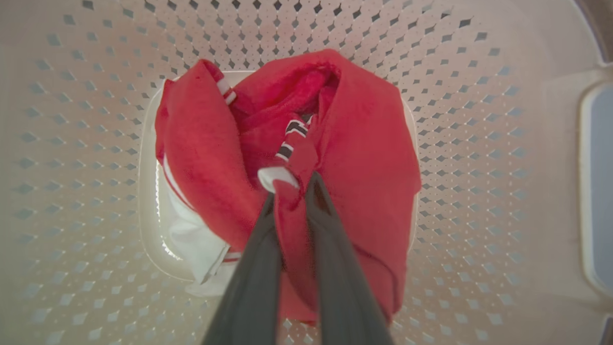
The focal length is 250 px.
Q: Looking at this photo, what's the depth of the spot at pixel <67, 109>? Reply in plain English.
A: Approximately 14.2 centimetres.
Q: Does the gap between the lens and the spot at pixel <137, 62> exceed 32 centimetres? Answer yes or no.
A: No
Q: Are the camera and the spot at pixel <97, 170> separated by more than 36 centimetres? Answer yes or no.
A: No
Q: Estimate the distance from the camera to the spot at pixel <64, 132>. Reply in plain English.
A: It's roughly 14.4 centimetres from the lens.
Q: In this picture, how far from the camera is the spot at pixel <182, 322>? Reply in plain English.
A: Maybe 18.3 centimetres.
